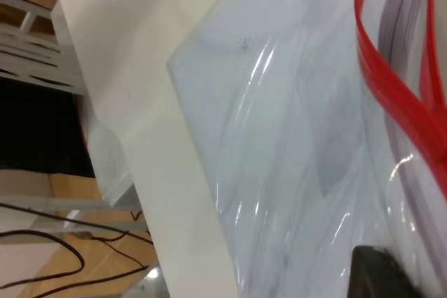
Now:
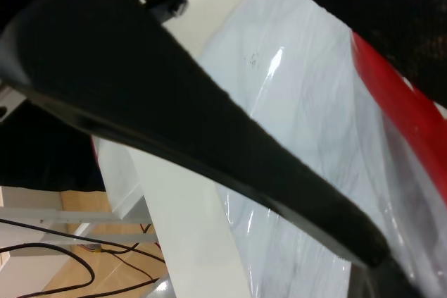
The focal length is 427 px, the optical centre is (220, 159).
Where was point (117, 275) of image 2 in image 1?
[107, 262]
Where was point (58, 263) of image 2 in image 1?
[48, 250]
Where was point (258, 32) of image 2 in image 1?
[250, 15]
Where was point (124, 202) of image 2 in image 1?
[114, 189]
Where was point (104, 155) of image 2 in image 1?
[93, 141]
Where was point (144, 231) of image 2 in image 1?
[135, 218]
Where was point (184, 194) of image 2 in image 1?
[173, 183]
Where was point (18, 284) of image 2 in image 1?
[8, 271]
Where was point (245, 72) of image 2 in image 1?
[236, 57]
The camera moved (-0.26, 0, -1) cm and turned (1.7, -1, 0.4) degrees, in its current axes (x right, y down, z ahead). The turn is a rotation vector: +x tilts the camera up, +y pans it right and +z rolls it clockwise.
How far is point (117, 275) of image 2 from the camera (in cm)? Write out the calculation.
Same point in image 1: (107, 262)
Lens distortion: small
Corrected for the turn = (107, 262) rotated by (-1.7, 1, -0.4) degrees = (115, 276)
Disparity in x = 115 - 117 = -2 px, too small to triangulate
Depth by eye ≈ 173.1 cm
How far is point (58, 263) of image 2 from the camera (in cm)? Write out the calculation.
Same point in image 1: (48, 250)
Lens distortion: small
Corrected for the turn = (48, 250) rotated by (-1.7, 1, -0.4) degrees = (56, 264)
Disparity in x = 56 - 58 = -2 px, too small to triangulate
Depth by eye ≈ 223.3 cm
